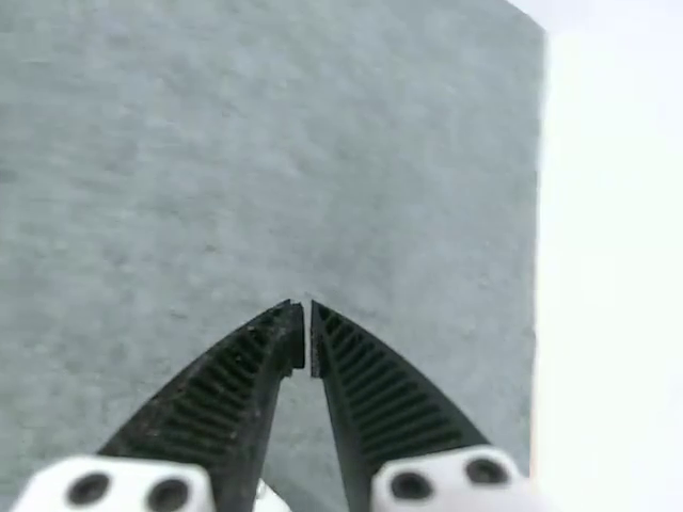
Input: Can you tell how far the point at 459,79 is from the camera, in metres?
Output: Somewhere near 0.382 m.
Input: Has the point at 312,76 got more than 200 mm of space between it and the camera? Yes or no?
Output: Yes
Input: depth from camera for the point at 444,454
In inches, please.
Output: Somewhere near 3.1 in.
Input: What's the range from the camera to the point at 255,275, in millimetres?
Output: Its depth is about 274 mm.
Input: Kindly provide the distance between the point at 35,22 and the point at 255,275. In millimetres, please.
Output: Roughly 161 mm in a straight line.
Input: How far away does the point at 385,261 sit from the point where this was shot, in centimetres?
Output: 32.5 cm.
